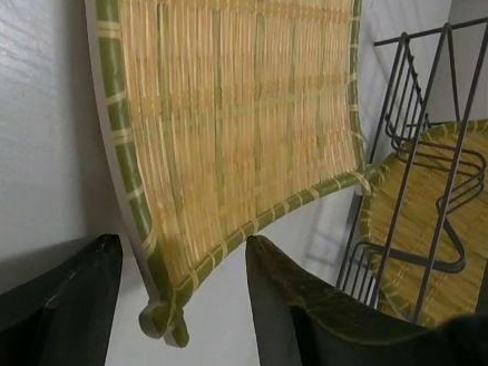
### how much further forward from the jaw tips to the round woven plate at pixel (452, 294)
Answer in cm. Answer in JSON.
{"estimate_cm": 7}

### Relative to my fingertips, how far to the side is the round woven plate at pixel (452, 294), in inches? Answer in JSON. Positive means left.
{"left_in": -8}

